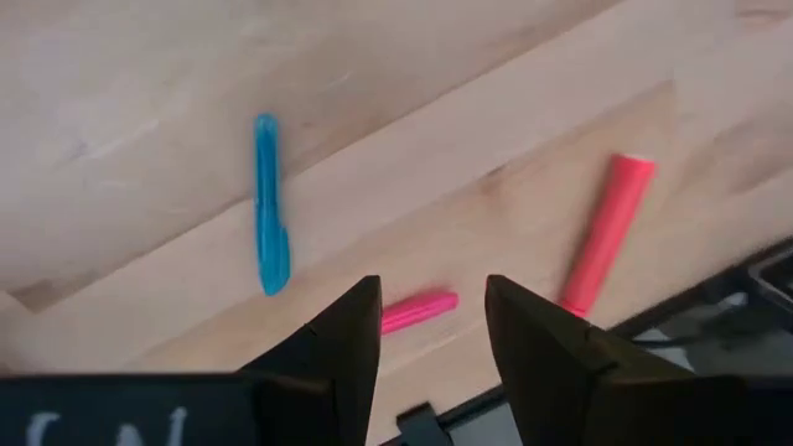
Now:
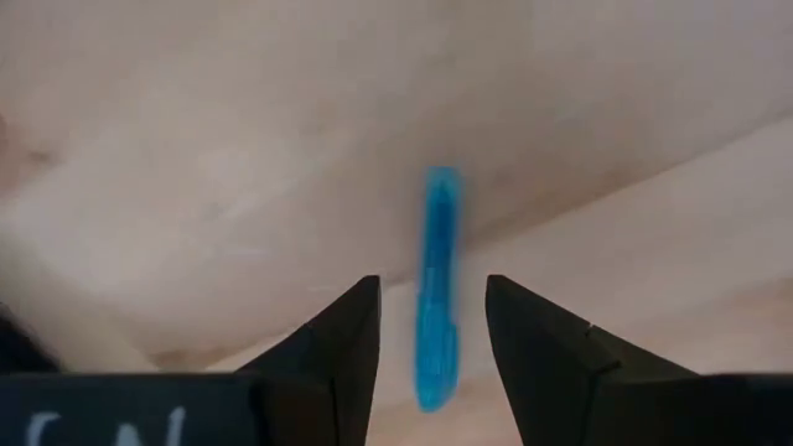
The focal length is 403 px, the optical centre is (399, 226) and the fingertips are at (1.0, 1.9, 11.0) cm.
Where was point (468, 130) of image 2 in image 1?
[279, 89]
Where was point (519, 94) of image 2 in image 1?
[311, 66]
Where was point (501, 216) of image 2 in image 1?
[308, 147]
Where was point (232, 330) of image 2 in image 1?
[99, 252]
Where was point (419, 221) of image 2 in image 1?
[250, 153]
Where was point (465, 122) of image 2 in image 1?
[276, 83]
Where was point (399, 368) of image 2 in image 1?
[248, 267]
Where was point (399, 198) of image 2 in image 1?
[233, 137]
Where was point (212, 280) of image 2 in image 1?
[80, 210]
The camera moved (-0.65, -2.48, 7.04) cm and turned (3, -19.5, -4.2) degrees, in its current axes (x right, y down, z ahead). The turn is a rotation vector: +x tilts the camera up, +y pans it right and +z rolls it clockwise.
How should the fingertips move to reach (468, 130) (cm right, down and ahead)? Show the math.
Same point in image 1: (279, 89)
Lens distortion: small
Without the rotation = (279, 89) rotated by (-3, 19.5, 4.2) degrees = (429, 114)
Shift in x = 429 - 468 = -39 px
Pixels from centre = 429 - 399 = 30 px
Depth = (focal length × move right - pixels from centre × move ahead) / shift = (403 × (-0.65) - 30 × 7.04) / (-39) = (-261.95 - 211.2) / (-39) = -473.15 / (-39) = 12.1 cm
Right of the camera = (x - centre x) × depth / focal length = (468 - 399) × 12.1 / 403 = 2.1 cm
Down from the camera = (y - centre y) × depth / focal length = (130 - 226) × 12.1 / 403 = -2.9 cm
Offset = (right, down, depth) - fingertips = (2.1, -2.9, 12.1) - (1.0, 1.9, 11.0) = (1.1, -4.8, 1.1) cm
Between the fingers? no
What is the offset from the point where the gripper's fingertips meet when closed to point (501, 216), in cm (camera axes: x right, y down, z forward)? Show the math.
Same point in image 1: (308, 147)
Lens distortion: small
Without the rotation = (308, 147) rotated by (-3, 19.5, 4.2) degrees = (452, 169)
Shift in x = 452 - 501 = -49 px
Pixels from centre = 452 - 399 = 53 px
Depth = (focal length × move right - pixels from centre × move ahead) / shift = (403 × (-0.65) - 53 × 7.04) / (-49) = (-261.95 - 373.12) / (-49) = -635.07 / (-49) = 13.0 cm
Right of the camera = (x - centre x) × depth / focal length = (501 - 399) × 13.0 / 403 = 3.3 cm
Down from the camera = (y - centre y) × depth / focal length = (216 - 226) × 13.0 / 403 = -0.3 cm
Offset = (right, down, depth) - fingertips = (3.3, -0.3, 13.0) - (1.0, 1.9, 11.0) = (2.3, -2.2, 2.0) cm
Between the fingers? no
